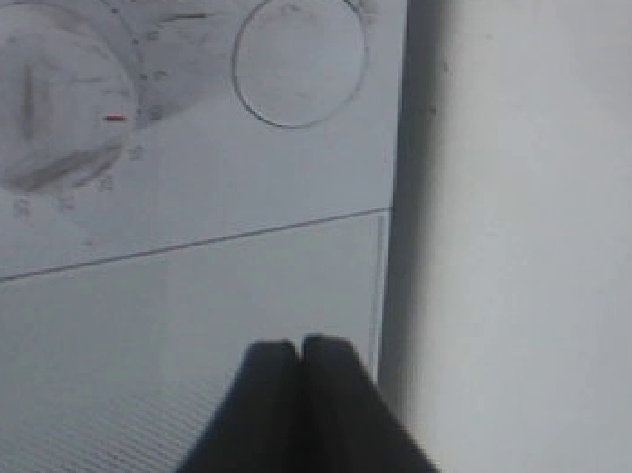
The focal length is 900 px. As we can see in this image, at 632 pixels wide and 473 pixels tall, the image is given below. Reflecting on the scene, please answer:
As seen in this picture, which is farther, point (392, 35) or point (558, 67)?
point (392, 35)

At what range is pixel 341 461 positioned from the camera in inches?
3.45

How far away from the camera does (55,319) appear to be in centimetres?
21.9

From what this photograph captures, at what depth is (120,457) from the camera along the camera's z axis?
0.817 ft

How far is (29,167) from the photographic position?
0.181 meters

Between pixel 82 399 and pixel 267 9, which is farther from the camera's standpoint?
pixel 82 399

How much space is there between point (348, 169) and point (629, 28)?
0.265ft

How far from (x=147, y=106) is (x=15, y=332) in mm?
64

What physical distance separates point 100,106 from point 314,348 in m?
0.089

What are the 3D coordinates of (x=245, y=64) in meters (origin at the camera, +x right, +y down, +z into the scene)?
(-0.016, -0.040, 0.207)

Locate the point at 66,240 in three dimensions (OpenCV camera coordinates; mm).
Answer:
(-58, 1, 210)

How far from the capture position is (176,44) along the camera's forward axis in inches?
7.79

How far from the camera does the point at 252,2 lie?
201 mm

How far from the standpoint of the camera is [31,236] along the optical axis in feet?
0.675

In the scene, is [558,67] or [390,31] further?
[390,31]

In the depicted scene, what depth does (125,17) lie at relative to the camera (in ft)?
0.624

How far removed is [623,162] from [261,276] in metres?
0.097
